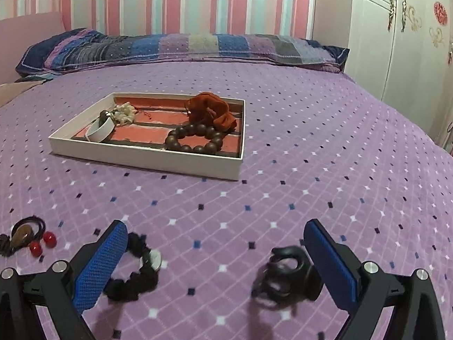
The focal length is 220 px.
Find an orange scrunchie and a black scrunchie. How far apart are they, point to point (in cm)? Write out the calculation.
Orange scrunchie: pixel (206, 108), depth: about 36.8 cm
Black scrunchie: pixel (143, 281), depth: about 14.8 cm
Gap in the image plane: about 19.4 cm
Depth gap = 36.8 - 14.8 = 22.0 cm
Straight-line distance = sqrt(gap in the image plane^2 + depth gap^2) = sqrt(19.4^2 + 22.0^2) = 29.3 cm
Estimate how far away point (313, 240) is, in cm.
9.7
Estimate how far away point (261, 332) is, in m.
0.123
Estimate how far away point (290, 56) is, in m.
1.086
